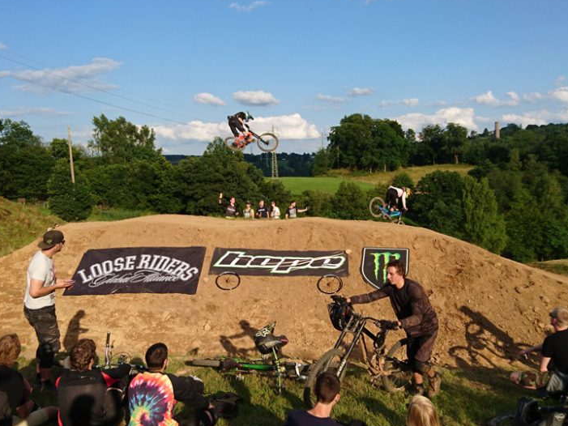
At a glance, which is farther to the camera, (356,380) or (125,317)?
(125,317)

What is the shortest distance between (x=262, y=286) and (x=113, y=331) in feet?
15.9

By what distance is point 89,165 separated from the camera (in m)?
78.3

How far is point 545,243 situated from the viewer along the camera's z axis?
5526 centimetres

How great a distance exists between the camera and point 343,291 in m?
14.7

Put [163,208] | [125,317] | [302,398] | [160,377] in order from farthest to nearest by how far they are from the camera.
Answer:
[163,208] → [125,317] → [302,398] → [160,377]

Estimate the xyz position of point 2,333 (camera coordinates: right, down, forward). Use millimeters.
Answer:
(-8390, 3588, 12876)

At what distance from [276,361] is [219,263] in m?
7.94

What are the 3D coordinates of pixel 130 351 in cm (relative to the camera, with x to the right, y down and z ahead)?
(-413, 375, 1179)

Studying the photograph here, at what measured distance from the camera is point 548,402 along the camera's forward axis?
27.3 ft

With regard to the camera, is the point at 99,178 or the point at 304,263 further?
the point at 99,178

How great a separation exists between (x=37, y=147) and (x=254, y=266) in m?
76.0

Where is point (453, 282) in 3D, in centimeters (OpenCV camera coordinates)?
(543, 225, 1460)

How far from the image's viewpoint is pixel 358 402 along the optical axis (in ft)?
25.8

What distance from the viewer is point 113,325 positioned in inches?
526

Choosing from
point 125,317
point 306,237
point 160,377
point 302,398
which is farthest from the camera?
point 306,237

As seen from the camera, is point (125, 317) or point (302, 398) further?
point (125, 317)

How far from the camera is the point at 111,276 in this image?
15.3 m

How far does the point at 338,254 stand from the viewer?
1592 cm

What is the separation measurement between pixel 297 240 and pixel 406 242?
12.9 ft

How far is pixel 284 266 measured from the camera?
15.7 m

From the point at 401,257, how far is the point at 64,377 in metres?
11.8

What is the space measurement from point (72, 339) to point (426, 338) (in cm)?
989
